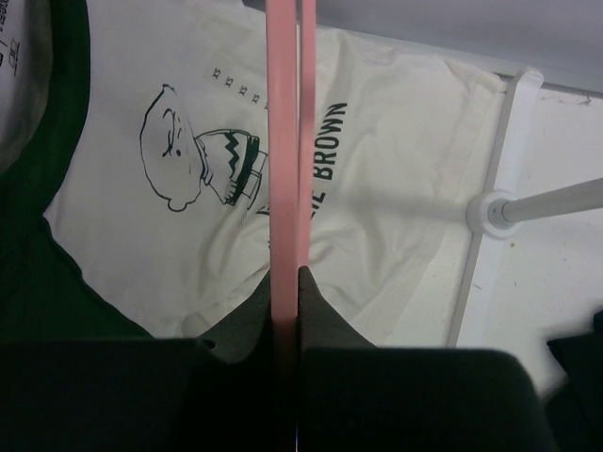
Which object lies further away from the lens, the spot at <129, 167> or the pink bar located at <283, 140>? the spot at <129, 167>
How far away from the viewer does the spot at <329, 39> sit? ~0.438 m
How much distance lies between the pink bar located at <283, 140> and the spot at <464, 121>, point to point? ~0.428 m
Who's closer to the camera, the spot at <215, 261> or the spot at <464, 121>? the spot at <215, 261>
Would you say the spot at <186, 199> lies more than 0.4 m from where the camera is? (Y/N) N
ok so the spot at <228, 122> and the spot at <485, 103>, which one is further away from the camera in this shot the spot at <485, 103>
